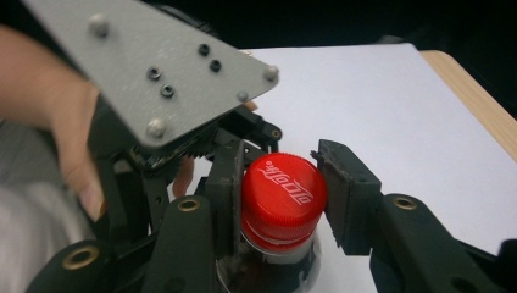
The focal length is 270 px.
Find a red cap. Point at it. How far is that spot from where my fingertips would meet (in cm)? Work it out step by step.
Where the fingertips would meet: at (279, 161), depth ≈ 11.2 cm
Red cap: at (283, 195), depth ≈ 8.2 cm
Ahead = object depth - fingertip depth = 8.2 - 11.2 = -3.0 cm
Right of the fingertips ≈ -0.1 cm
Down from the fingertips ≈ 0.9 cm
Straight-line distance = sqrt(ahead^2 + right^2 + down^2) = sqrt((-3.0)^2 + (-0.1)^2 + 0.9^2) = 3.1 cm
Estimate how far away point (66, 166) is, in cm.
13.7
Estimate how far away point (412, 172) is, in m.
0.349
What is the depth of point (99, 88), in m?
0.082
